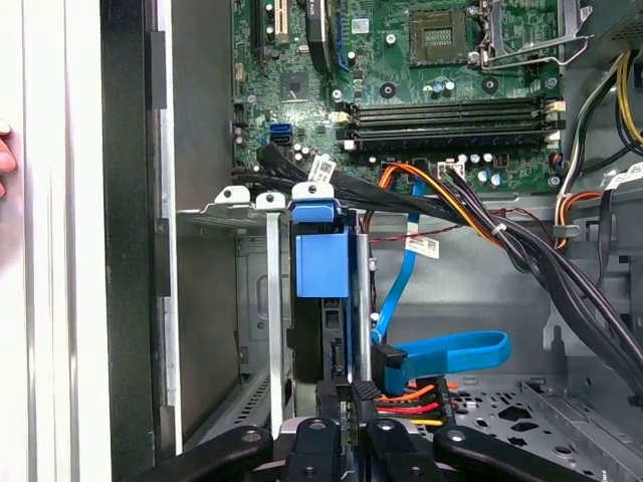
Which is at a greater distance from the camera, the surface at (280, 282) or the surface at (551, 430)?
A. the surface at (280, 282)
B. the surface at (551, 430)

B.

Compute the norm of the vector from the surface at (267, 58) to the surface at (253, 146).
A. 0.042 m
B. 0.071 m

B.

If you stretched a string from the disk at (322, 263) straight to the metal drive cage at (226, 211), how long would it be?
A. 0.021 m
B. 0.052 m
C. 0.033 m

B.

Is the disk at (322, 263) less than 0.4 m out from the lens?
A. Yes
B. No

A.

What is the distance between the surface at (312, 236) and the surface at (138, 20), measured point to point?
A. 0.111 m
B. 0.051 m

A.

